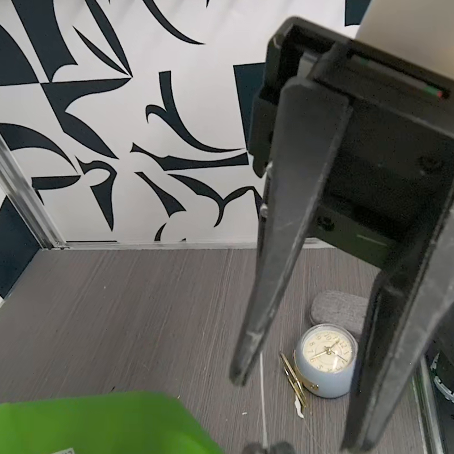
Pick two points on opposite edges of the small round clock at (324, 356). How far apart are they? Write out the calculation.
Real size ≈ 9.0 cm
Opposite edges: (319, 395), (329, 324)
Apparent size = sqrt((329 - 319)^2 + (395 - 324)^2) = 72 px
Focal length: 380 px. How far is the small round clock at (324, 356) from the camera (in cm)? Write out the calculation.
Depth = focal length * real size / apparent size = 380 * 9.0 / 72 = 47.5 cm
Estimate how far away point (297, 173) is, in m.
0.116
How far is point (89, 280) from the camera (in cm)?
73.1
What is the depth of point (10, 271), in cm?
77.3
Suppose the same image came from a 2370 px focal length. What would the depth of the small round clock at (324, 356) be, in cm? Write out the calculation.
Depth = focal length * real size / apparent size = 2370 * 9.0 / 72 = 296.2 cm
